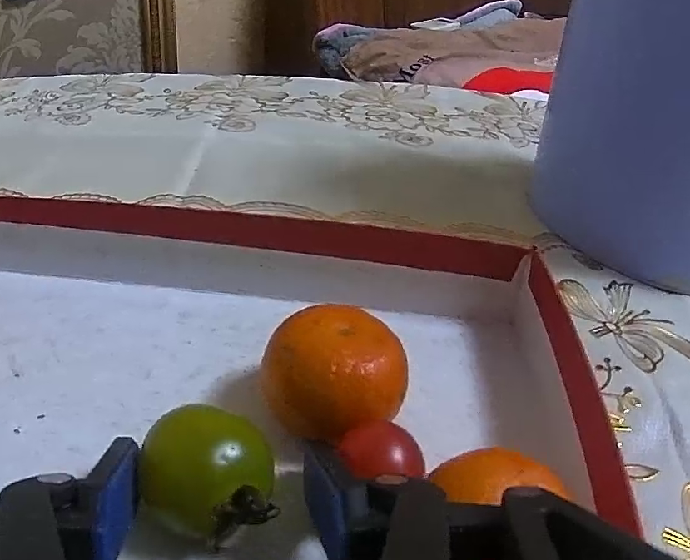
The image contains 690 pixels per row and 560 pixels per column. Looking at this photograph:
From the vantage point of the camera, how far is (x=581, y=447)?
16.6 cm

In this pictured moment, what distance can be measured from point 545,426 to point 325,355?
0.079 metres

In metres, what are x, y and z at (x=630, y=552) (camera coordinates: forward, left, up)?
(0.071, -0.040, -0.035)

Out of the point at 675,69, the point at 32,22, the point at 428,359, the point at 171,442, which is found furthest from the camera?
the point at 32,22

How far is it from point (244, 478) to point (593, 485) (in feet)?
0.309

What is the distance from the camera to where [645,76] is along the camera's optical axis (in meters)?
0.264

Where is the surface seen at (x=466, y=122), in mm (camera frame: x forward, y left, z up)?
(463, -96, 120)

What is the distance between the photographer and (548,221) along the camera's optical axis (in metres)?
0.330

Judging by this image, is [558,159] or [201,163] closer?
[558,159]

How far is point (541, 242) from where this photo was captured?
1.024 feet

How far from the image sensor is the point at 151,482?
13.3 cm

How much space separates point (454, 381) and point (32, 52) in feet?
2.779

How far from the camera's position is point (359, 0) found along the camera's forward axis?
43.18 inches

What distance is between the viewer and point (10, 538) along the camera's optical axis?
0.067m

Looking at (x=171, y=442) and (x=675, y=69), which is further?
(x=675, y=69)

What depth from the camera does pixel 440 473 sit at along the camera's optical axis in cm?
14.3

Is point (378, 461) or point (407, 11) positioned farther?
point (407, 11)

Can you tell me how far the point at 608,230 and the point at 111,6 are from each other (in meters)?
0.840

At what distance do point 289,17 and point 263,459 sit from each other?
42.41 inches

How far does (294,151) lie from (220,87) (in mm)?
153

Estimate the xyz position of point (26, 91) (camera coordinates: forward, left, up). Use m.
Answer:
(0.469, 0.269, 0.168)

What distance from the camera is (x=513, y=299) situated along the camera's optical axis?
235 millimetres

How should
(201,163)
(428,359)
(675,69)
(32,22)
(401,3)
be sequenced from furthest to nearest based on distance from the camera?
(401,3)
(32,22)
(201,163)
(675,69)
(428,359)
